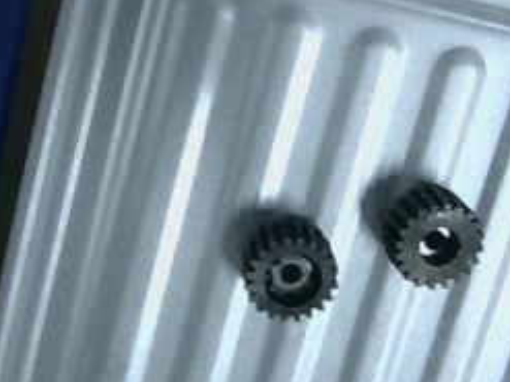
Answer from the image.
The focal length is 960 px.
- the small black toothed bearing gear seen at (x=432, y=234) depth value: 23.1 centimeters
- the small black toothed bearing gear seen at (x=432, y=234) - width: 2.4 centimeters
